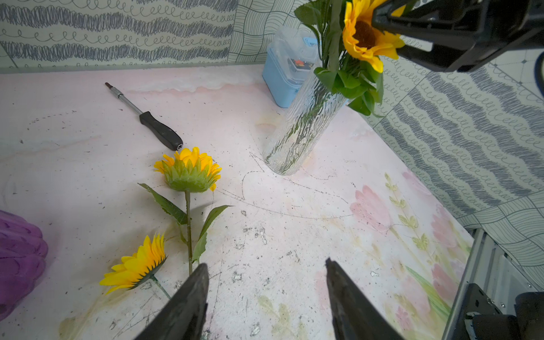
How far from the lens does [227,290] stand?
256mm

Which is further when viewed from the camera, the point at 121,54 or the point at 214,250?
the point at 121,54

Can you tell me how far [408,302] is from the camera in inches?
13.38

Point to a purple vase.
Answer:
(18, 253)

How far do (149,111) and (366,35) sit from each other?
0.367 metres

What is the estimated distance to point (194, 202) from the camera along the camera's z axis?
0.302 metres

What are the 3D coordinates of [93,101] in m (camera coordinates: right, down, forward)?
(-0.304, -0.104, 0.331)

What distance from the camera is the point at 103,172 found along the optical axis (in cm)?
27.9

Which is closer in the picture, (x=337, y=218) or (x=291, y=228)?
(x=291, y=228)

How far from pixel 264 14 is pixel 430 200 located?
2.148 ft

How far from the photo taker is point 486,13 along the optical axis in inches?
5.39

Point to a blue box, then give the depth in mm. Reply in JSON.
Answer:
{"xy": [283, 76], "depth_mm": 460}

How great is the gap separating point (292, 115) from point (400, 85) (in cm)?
48.6

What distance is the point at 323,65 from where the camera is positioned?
0.806 ft

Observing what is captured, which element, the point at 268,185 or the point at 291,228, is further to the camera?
the point at 268,185

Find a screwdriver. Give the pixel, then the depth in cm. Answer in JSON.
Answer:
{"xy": [160, 131], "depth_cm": 32.4}

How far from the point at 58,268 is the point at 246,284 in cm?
21.7

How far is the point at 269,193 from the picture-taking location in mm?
359

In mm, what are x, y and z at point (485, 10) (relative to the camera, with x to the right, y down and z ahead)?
(153, -102, 134)

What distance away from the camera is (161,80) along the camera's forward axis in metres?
0.413
